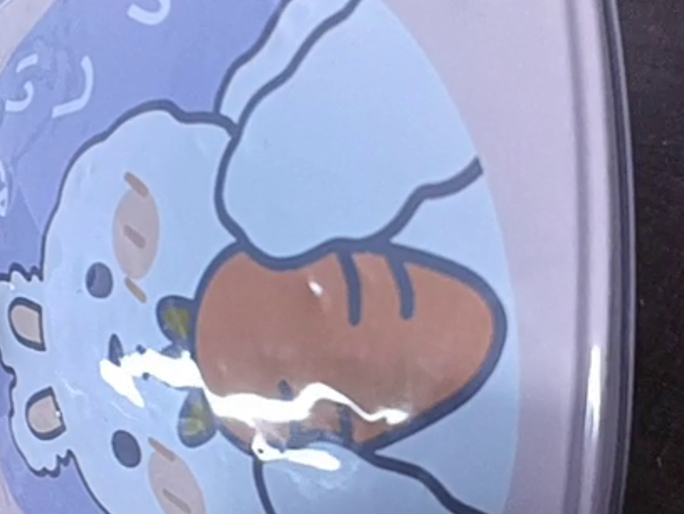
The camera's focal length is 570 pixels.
line length the point at 545,17 to the point at 400,491 (centimeters)	6.5
line length the point at 316,209 to the point at 110,306 (centimeters)	5.6
line length the point at 631,467 to the point at 153,494 (centimeters)	11.0
distance to the point at 631,467 minus distance to the point at 531,17 (centimeters)	5.6
greater camera distance (the point at 153,494, the point at 400,491)	point at 153,494
